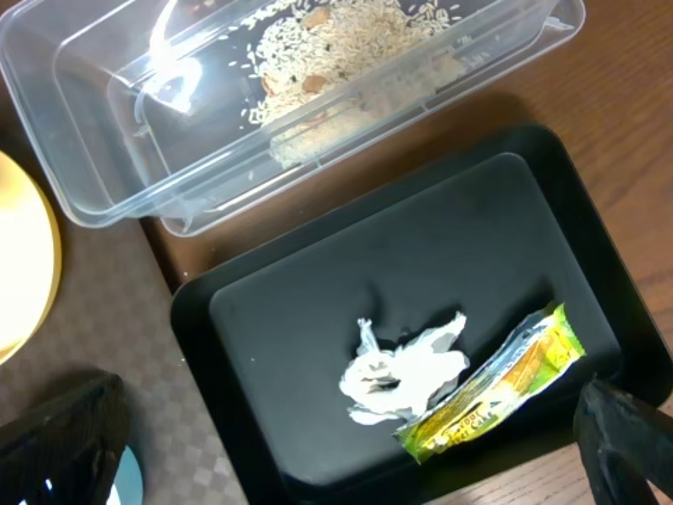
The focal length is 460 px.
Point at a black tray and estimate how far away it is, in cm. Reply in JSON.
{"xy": [477, 239], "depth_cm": 30.9}
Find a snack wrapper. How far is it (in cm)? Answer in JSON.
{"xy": [541, 349], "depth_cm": 28.7}
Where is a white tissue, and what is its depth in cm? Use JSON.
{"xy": [393, 379], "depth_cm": 30.3}
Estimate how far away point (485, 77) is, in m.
0.314
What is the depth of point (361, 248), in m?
0.320
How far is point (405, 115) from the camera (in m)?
0.320
